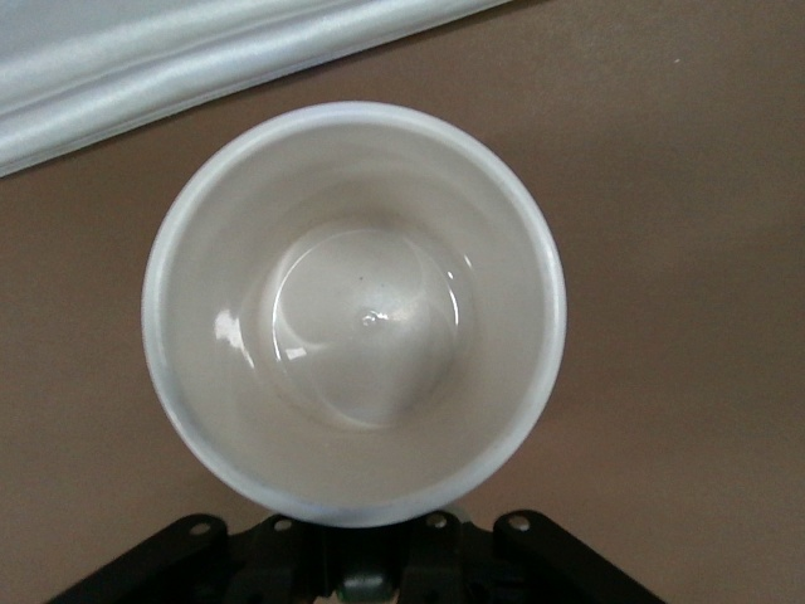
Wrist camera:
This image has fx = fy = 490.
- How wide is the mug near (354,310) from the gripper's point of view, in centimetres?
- 10.3cm
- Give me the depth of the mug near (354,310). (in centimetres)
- 17.8cm
